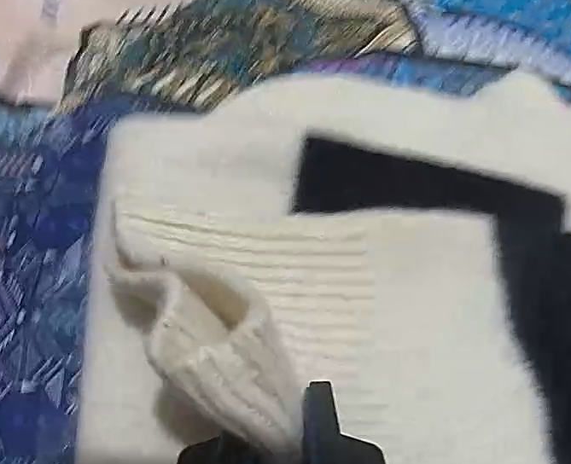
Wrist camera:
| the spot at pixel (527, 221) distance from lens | 6.6 inches |
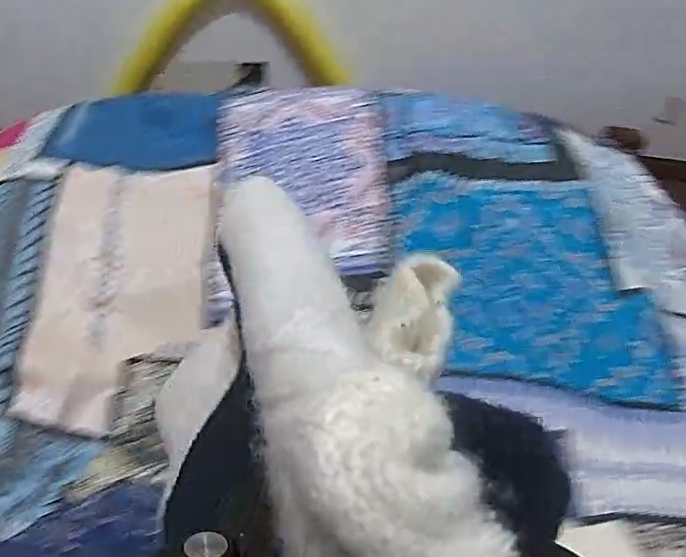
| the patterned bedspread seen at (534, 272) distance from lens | 20.1 inches |
